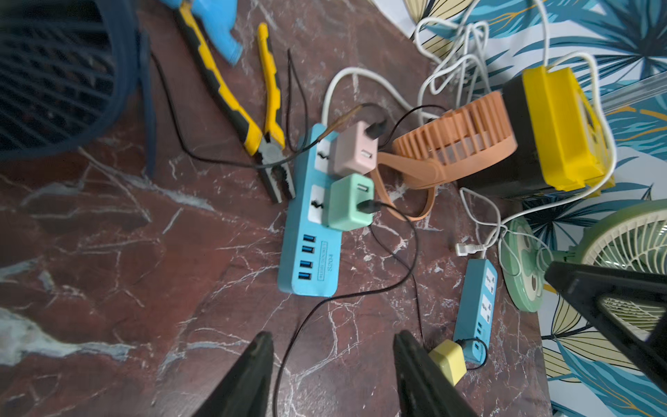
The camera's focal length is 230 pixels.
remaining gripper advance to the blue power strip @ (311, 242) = 11.7 cm
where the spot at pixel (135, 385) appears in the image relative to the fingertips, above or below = below
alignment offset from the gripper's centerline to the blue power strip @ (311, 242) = 1.9 cm left; 3.6 cm down
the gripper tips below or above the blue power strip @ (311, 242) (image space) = below
